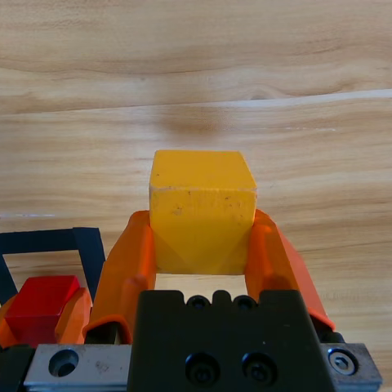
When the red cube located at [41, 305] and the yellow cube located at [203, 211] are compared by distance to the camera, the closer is the yellow cube.
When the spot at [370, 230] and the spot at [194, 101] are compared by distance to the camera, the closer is the spot at [194, 101].
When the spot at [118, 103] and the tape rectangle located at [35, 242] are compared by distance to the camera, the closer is the spot at [118, 103].
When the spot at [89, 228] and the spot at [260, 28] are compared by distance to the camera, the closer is the spot at [260, 28].
